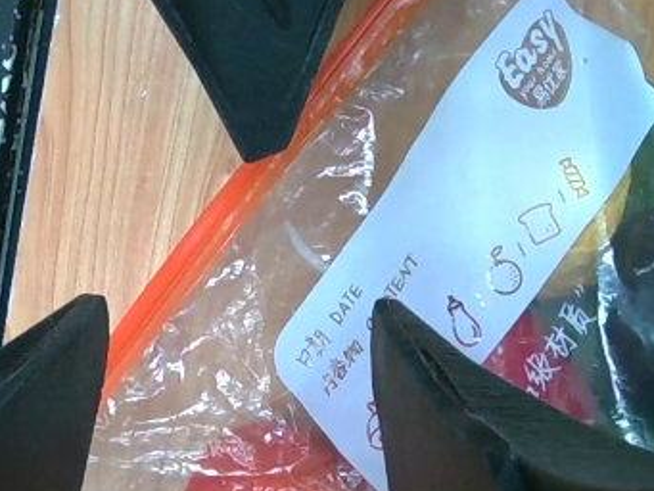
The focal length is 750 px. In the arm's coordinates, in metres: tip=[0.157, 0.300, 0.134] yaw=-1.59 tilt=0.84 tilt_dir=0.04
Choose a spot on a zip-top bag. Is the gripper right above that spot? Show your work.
Zip-top bag: pixel (426, 282)
Where the gripper would land: (264, 277)
Error right in the image ≈ 0.045 m
Error up in the image ≈ 0.002 m
Image right, in the arm's axes = (cos(yaw), sin(yaw)) = (cos(-1.59), sin(-1.59)) = (-0.019, -1.000)
Image up, in the arm's axes = (-sin(yaw), cos(yaw)) = (1.000, -0.019)
Move = error right * image right + error up * image up = 0.045 * (-0.019, -1.000) + 0.002 * (1.000, -0.019) = (0.001, -0.045) m
New position = tip + move = (0.157, 0.300) + (0.001, -0.045) = (0.158, 0.255) m
Distance to move = sqrt(0.001^2 + (-0.045)^2) = 0.045 m
Lined up (within 0.02 m)? 0.045 >= 0.02, so no
